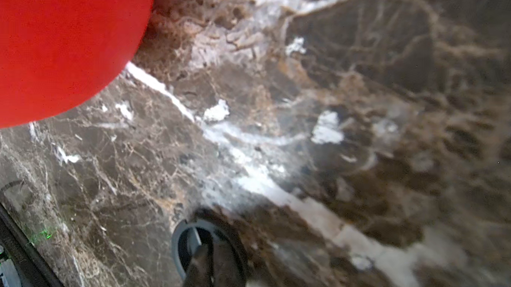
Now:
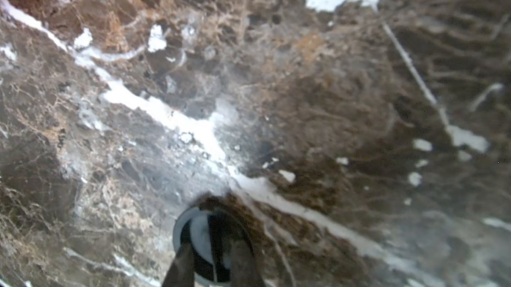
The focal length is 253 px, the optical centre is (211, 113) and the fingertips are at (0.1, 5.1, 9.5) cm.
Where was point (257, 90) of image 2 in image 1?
out of view
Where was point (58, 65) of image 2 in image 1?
[181, 135]
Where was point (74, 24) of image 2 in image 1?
[206, 93]
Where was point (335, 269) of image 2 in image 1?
out of view
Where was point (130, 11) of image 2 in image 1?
[288, 87]
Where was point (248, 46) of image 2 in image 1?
[507, 167]
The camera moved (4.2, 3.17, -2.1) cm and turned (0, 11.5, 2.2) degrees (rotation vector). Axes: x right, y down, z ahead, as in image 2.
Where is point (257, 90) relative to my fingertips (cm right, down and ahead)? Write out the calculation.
In image 1: out of view, so can't triangulate
Depth ≈ 9.2 cm
Right of the camera = (x - centre x) * depth / focal length = (257 - 211) * 9.2 / 253 = 1.7 cm
Down from the camera = (y - centre y) * depth / focal length = (90 - 113) * 9.2 / 253 = -0.8 cm
Offset = (right, down, depth) - fingertips = (1.7, -0.8, 9.2) - (0.1, 5.1, 9.5) = (1.6, -5.9, -0.3) cm
Between the fingers? no
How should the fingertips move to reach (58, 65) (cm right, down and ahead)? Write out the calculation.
In image 1: (181, 135)
Lens distortion: small
With the camera's turn undone = (181, 135) rotated by (0, -11.5, -2.2) degrees = (128, 138)
Parallax in y = 138 - 65 = 73 px
Pixels from centre = 138 - 113 = 25 px
Depth = (focal length * move down - pixels from centre * move ahead) / parallax = (253 * 3.17 - 25 * (-2.1)) / 73 = (802.01 - (-52.5)) / 73 = 854.51 / 73 = 11.7 cm
Right of the camera = (x - centre x) * depth / focal length = (58 - 211) * 11.7 / 253 = -7.1 cm
Down from the camera = (y - centre y) * depth / focal length = (65 - 113) * 11.7 / 253 = -2.2 cm
Offset = (right, down, depth) - fingertips = (-7.1, -2.2, 11.7) - (0.1, 5.1, 9.5) = (-7.2, -7.3, 2.2) cm
Between the fingers? no
